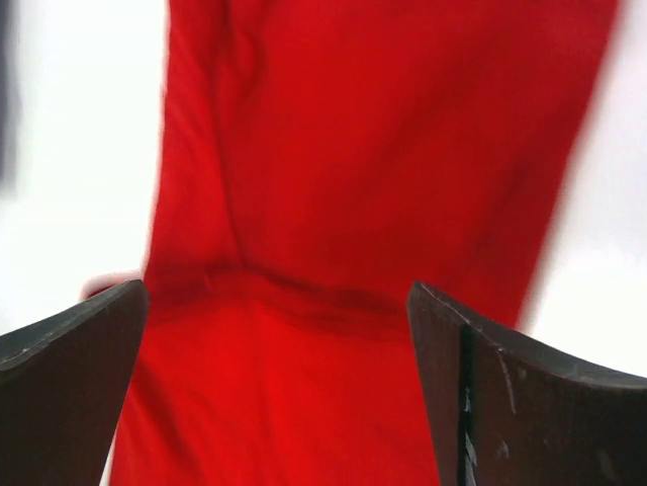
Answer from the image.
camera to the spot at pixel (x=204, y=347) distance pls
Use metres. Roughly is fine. Approx. 0.25 m.
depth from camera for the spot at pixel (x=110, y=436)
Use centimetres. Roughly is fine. Approx. 12 cm.
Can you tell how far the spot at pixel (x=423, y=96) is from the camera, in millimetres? Approx. 196 mm.
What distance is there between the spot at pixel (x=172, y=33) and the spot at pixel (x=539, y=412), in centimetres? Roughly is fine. Approx. 26 cm.
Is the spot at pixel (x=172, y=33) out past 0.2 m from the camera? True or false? True.
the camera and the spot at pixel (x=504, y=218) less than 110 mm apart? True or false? False.
